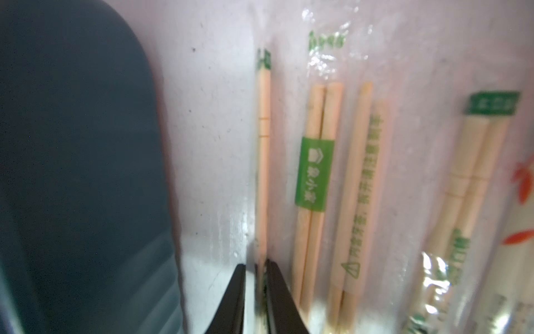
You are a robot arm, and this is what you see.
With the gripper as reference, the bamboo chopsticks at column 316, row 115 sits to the right.
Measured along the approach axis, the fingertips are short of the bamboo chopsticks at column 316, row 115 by 0.9cm.
